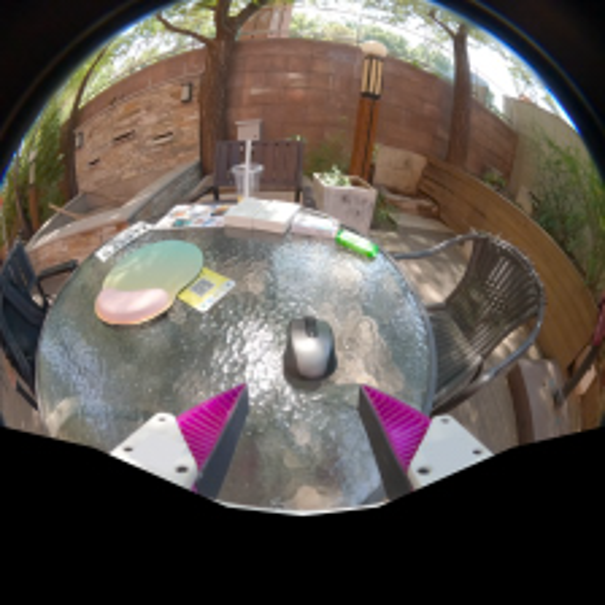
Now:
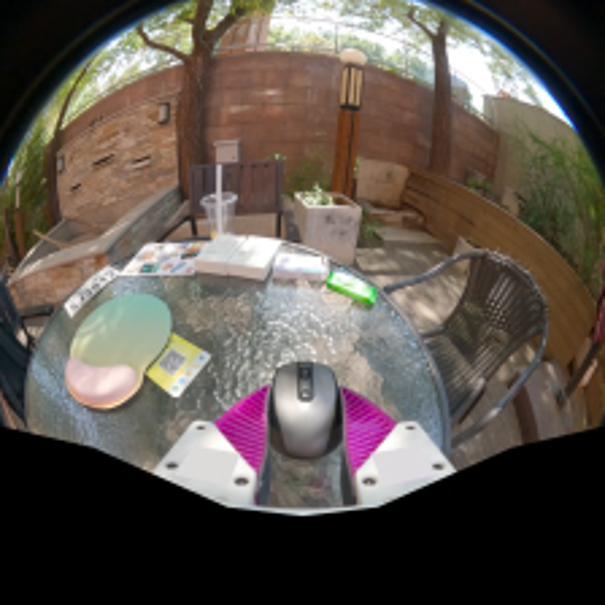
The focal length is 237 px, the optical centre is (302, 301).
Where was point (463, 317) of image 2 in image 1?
[464, 295]
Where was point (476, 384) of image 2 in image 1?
[473, 360]
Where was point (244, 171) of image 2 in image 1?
[266, 148]
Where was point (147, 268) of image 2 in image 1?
[179, 222]
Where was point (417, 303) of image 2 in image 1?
[425, 286]
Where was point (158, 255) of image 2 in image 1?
[188, 213]
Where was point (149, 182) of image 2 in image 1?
[170, 157]
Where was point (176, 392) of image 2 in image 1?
[204, 308]
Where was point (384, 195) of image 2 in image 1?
[401, 182]
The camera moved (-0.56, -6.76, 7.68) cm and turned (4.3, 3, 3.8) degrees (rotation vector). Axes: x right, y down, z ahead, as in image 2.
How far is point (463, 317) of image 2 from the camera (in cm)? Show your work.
Same point in image 1: (464, 295)
Lens distortion: too large to triangulate
Depth by eye ≈ 77.8 cm
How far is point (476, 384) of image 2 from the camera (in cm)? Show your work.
Same point in image 1: (473, 360)
Lens distortion: too large to triangulate
Depth by eye ≈ 65.5 cm
